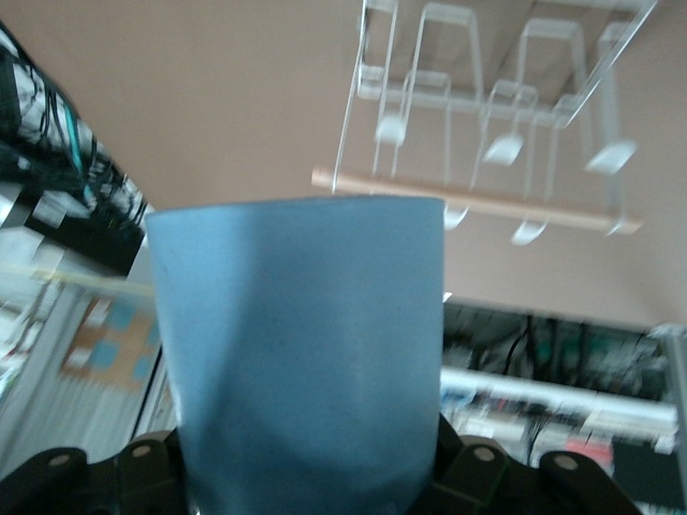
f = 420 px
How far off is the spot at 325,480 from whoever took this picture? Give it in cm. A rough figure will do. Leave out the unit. 9
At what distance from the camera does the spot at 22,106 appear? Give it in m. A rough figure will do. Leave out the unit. 0.57
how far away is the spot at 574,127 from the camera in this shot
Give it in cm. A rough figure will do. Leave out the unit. 46
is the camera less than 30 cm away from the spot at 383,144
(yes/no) no
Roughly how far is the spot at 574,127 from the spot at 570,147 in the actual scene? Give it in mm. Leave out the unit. 36
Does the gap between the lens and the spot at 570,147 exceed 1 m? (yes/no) no
